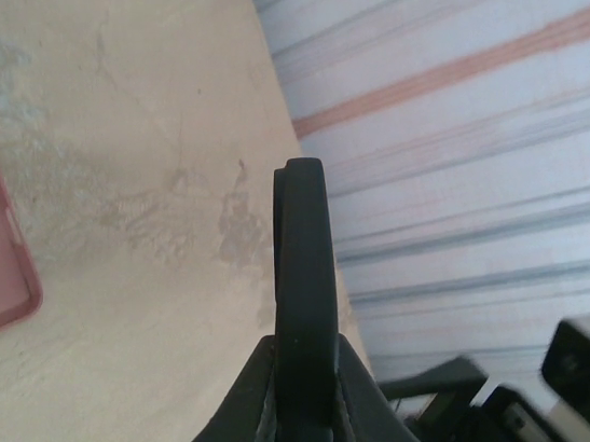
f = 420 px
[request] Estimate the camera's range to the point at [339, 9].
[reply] Around 588 millimeters.
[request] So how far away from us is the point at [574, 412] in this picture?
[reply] Around 200 millimeters.
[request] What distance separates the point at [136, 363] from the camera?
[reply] Around 300 millimeters.
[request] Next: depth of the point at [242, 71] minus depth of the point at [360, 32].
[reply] Around -81 millimeters.
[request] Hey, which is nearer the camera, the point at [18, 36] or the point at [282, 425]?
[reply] The point at [282, 425].
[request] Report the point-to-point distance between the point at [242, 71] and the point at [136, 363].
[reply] Around 352 millimeters.
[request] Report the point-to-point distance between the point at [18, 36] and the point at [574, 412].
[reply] Around 387 millimeters.
